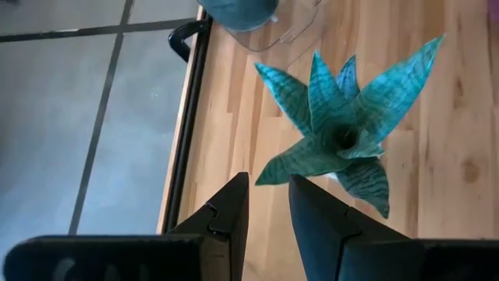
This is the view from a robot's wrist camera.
Prompt: Give the lateral move that would center the gripper on the plant at column 345, row 117. (Unit: centimeters)
Response: right 9.3 cm

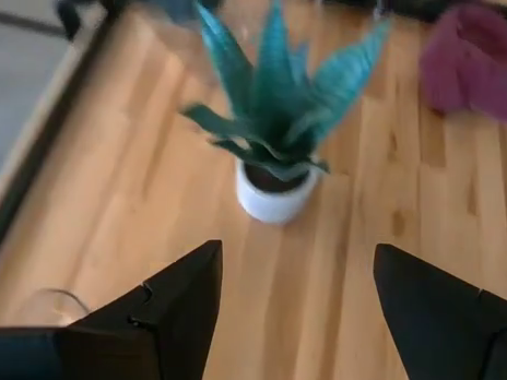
Prompt: Give the lateral move that would center the gripper on the small white pot at column 273, row 208. (Unit: centimeters)
Response: left 1.3 cm

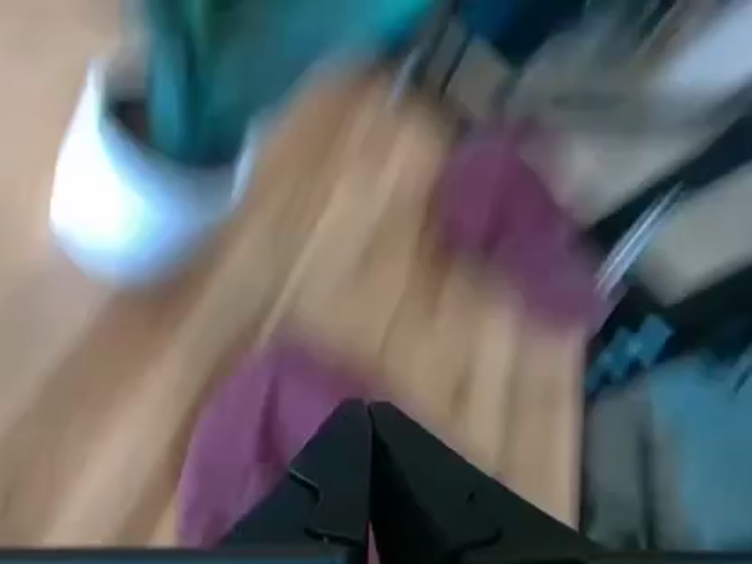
Prompt: Give the lateral move that would center the gripper on the small white pot at column 140, row 206. (Unit: centimeters)
Response: left 10.7 cm

